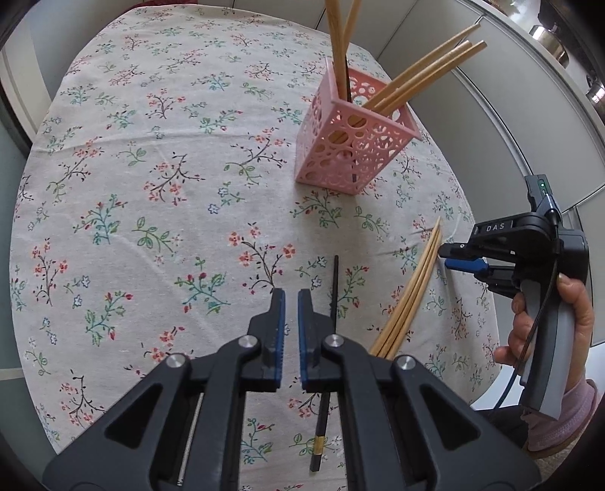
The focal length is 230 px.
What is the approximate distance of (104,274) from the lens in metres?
0.13

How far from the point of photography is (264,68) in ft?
0.89

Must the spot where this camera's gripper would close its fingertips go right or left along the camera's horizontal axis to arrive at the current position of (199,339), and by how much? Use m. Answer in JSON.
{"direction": "left", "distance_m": 0.066}

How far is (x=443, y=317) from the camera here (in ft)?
0.70

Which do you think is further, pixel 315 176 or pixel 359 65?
pixel 359 65

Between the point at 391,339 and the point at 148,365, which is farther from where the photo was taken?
the point at 391,339

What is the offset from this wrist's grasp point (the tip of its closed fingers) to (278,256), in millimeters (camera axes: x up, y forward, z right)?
(21, 54, -11)

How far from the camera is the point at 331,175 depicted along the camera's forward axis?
0.668 feet

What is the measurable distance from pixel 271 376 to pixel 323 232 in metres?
0.15

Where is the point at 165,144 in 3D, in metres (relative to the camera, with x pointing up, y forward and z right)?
(0.090, 0.187, -0.122)

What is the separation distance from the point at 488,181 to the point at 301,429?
863mm

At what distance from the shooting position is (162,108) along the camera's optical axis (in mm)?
199

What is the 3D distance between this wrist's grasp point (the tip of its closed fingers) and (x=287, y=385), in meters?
0.08

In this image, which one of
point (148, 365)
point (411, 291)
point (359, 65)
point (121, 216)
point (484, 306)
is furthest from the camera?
point (359, 65)

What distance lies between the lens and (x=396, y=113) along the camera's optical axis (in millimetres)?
171

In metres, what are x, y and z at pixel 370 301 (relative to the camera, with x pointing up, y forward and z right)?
(-0.056, 0.194, 0.069)

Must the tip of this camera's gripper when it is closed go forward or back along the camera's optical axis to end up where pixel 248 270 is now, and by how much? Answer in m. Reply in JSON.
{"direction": "forward", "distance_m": 0.043}

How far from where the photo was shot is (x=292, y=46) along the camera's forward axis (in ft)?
1.04

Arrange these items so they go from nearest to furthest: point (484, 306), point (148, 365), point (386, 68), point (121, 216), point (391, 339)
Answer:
point (148, 365) → point (121, 216) → point (391, 339) → point (484, 306) → point (386, 68)

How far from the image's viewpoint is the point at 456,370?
0.19 m

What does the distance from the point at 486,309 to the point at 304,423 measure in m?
0.29

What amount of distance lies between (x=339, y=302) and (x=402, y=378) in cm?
12.9

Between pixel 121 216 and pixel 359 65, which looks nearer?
pixel 121 216

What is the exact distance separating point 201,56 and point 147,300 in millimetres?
329

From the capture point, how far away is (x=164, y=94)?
8.09 inches

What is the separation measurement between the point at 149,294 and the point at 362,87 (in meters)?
0.25

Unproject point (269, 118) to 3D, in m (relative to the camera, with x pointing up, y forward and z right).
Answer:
(0.134, 0.236, -0.027)
